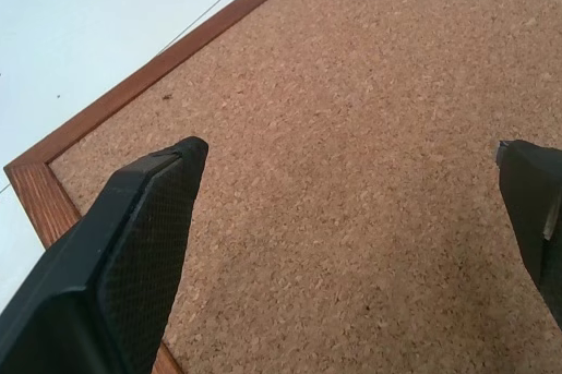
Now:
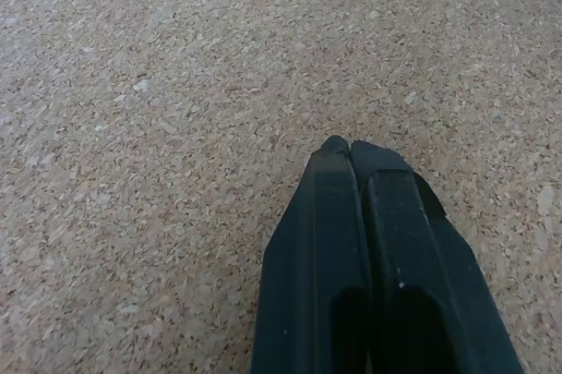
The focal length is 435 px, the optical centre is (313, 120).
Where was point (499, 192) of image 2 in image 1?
out of view
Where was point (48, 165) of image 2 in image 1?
[374, 27]
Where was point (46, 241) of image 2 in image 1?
[381, 54]
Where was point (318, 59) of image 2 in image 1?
out of view
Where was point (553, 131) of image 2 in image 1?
out of view
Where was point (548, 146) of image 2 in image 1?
out of view
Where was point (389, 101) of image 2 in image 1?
out of view
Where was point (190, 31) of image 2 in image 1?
out of view
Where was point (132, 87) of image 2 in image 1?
out of view
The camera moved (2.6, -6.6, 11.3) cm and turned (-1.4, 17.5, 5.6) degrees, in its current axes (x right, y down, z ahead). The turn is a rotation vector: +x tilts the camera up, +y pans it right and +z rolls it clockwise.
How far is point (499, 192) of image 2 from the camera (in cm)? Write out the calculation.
Match in image 1: out of view, so can't triangulate
Depth by eye: about 10.1 cm
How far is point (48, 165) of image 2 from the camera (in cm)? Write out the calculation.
Match in image 1: (374, 27)
Lens distortion: small
Corrected for the turn = (374, 27) rotated by (1.4, -17.5, -5.6) degrees = (230, 16)
Shift in x = 230 - 48 = 182 px
Pixels from centre = 230 - 313 = -83 px
Depth = (focal length * move right - pixels from centre * move ahead) / shift = (435 * 2.6 - (-83) * 11.3) / 182 = (1131 - (-937.9)) / 182 = 2068.9 / 182 = 11.4 cm
